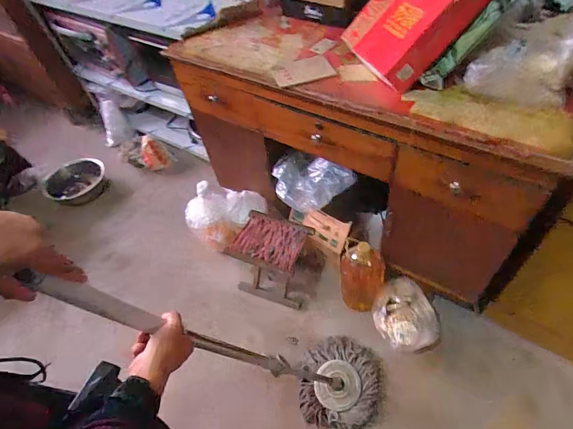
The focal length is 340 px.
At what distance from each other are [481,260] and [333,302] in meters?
0.586

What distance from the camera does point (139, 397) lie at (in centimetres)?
46.6

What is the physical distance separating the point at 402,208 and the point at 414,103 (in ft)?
1.069

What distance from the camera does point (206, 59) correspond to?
119.9cm

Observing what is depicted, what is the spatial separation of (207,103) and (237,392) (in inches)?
40.29

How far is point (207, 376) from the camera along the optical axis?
1187 millimetres

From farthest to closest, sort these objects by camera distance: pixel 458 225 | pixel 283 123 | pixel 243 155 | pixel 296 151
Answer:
pixel 243 155 → pixel 296 151 → pixel 283 123 → pixel 458 225

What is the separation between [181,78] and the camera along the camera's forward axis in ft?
4.255

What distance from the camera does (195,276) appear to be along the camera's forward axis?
5.337ft

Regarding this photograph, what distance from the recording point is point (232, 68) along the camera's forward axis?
1.138 m

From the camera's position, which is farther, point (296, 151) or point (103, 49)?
point (103, 49)

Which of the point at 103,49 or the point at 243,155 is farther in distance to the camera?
the point at 103,49

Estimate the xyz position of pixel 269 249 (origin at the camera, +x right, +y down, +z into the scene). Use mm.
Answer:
(-62, 131, 1299)

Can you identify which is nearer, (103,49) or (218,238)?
(218,238)

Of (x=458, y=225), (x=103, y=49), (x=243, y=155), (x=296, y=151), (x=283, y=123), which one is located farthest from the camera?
(x=103, y=49)

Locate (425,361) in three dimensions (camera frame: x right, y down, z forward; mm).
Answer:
(498, 524, 1187)

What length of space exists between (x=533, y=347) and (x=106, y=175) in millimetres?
2220

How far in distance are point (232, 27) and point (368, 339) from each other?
126.8 centimetres

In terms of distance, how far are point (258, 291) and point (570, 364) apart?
44.92 inches

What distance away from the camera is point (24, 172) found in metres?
2.090

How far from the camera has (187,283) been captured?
1.613 metres

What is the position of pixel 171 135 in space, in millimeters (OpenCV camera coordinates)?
(-688, -480, 2147)

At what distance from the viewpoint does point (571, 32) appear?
2.356 ft
